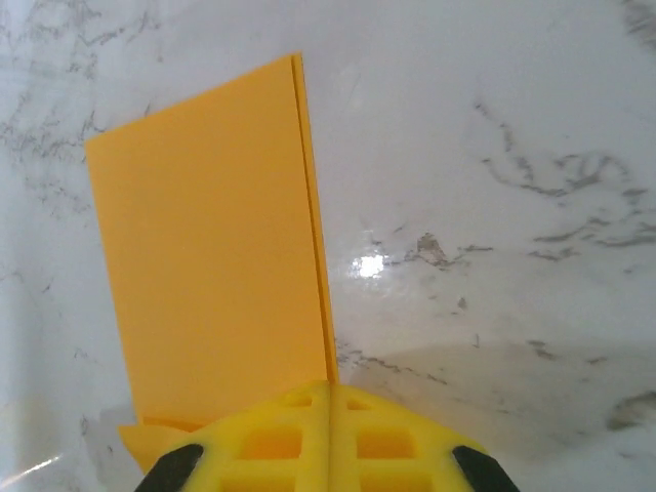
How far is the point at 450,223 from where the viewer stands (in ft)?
0.252

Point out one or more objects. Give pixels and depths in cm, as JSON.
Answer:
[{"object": "paper", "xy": [204, 268], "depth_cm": 12.3}]

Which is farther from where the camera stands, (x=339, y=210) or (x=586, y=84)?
(x=339, y=210)

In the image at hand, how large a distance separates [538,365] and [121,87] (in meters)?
0.152

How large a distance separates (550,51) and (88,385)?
21.5 cm

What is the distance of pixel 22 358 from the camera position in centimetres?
24.1

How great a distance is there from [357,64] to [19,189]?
21.0cm

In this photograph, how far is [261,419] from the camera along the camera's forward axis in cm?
7.3

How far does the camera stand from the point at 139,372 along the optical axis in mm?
154

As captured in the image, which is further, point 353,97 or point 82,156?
point 82,156

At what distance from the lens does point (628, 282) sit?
2.41 inches

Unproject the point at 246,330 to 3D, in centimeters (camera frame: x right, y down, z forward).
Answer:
(-2.3, 2.3, 11.4)

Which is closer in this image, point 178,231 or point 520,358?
point 520,358

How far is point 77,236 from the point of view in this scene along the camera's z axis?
0.175m

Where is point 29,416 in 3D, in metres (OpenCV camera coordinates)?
(-0.183, 0.102, 0.245)

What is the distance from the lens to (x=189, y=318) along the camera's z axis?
0.429 ft

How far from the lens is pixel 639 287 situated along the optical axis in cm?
6.1
